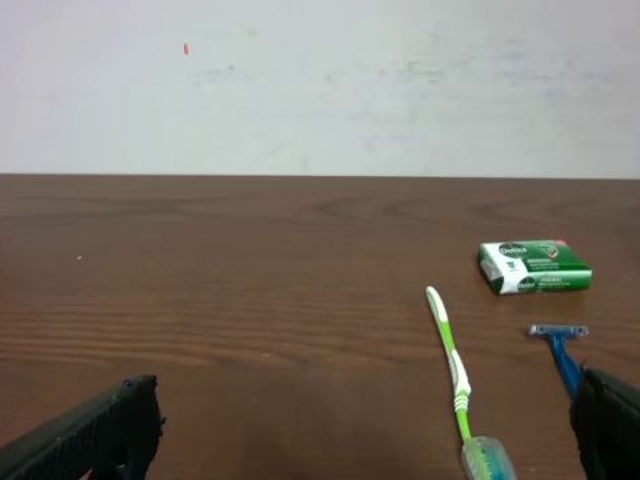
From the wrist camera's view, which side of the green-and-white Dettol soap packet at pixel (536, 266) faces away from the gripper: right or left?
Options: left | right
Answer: right
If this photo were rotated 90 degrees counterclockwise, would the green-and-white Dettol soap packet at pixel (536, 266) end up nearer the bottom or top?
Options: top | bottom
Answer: top
